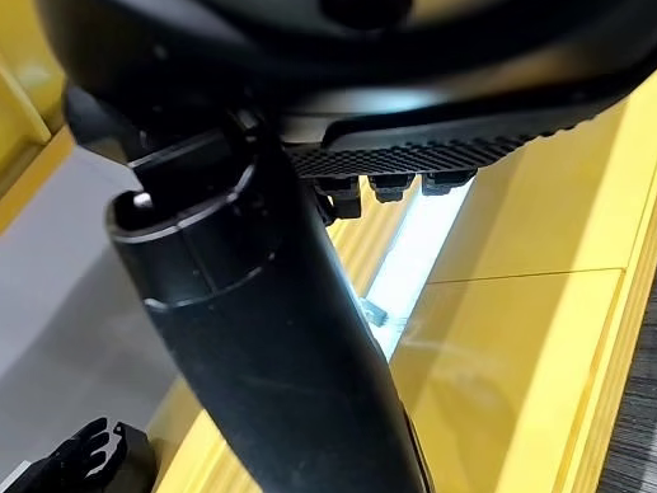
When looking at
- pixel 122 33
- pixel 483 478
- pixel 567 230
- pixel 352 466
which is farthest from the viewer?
pixel 567 230

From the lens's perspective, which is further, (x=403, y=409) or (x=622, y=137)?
(x=622, y=137)

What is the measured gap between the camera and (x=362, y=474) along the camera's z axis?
69 millimetres

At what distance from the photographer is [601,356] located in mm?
445

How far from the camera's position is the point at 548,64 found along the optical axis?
0.048 m

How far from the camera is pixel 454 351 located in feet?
2.143

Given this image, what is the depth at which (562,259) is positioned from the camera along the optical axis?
22.74 inches

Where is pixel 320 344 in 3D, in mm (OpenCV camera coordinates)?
(-1, 16, 61)

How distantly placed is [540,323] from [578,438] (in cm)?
16.7

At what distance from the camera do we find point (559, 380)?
1.532 ft

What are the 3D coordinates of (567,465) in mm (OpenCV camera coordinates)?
(265, 243, 407)

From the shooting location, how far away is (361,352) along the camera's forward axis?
0.066m

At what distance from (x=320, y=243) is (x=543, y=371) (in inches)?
21.41

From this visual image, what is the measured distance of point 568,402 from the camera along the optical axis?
0.443 metres

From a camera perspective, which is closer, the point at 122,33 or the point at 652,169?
the point at 122,33

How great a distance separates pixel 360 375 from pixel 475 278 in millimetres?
709

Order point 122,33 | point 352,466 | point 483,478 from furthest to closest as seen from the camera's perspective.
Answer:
point 483,478
point 352,466
point 122,33

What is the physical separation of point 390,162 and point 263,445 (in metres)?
0.056

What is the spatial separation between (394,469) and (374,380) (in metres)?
0.020

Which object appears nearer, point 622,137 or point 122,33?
point 122,33

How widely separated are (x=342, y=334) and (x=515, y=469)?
1.692ft

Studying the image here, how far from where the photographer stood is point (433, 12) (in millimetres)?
43

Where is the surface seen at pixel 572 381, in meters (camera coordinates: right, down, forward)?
(0.299, 0.166, 0.455)
